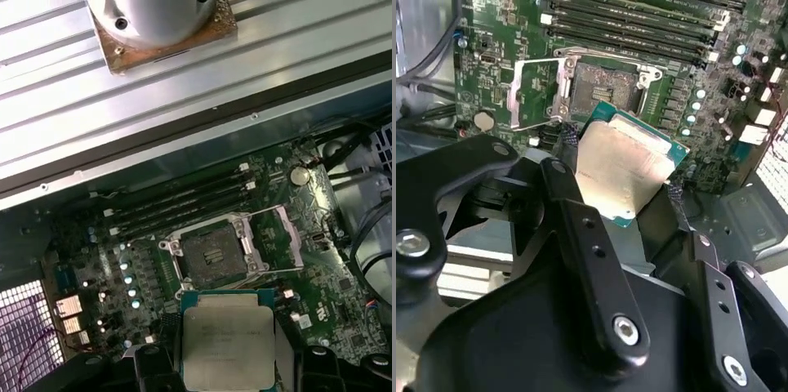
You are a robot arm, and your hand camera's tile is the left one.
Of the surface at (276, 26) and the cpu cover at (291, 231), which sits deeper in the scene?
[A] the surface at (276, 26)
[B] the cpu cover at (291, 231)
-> A
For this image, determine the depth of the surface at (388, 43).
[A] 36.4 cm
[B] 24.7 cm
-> A
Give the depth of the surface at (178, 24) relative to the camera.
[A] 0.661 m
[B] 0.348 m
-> B
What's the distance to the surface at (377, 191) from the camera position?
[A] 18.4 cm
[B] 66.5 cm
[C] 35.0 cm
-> C
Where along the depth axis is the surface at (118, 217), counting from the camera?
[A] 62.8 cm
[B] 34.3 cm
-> B
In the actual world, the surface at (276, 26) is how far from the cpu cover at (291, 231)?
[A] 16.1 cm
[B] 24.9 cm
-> B
